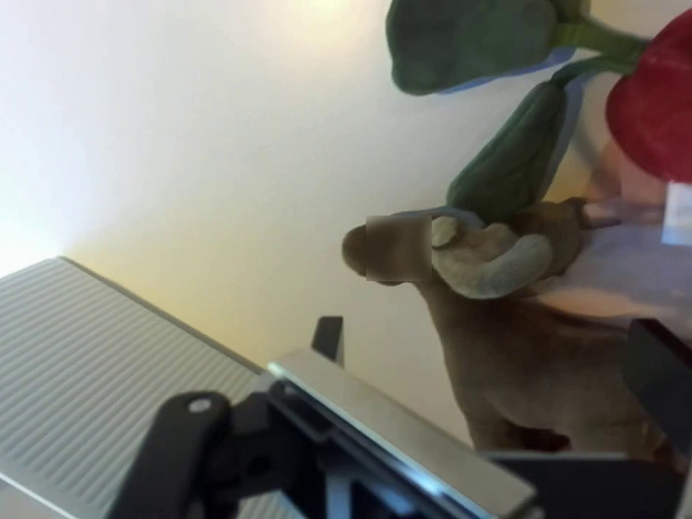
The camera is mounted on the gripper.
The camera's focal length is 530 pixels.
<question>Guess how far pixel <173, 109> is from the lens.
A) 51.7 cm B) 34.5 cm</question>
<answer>B</answer>
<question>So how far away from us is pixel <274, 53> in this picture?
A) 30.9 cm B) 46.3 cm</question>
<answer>A</answer>
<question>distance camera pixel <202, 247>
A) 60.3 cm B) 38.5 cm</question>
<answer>B</answer>
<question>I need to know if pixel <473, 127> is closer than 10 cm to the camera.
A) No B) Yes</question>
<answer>A</answer>
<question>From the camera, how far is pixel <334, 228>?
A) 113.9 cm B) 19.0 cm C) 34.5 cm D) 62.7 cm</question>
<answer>C</answer>
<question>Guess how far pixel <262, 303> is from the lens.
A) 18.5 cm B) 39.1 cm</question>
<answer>B</answer>
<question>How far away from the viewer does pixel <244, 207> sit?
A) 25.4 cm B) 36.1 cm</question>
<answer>B</answer>
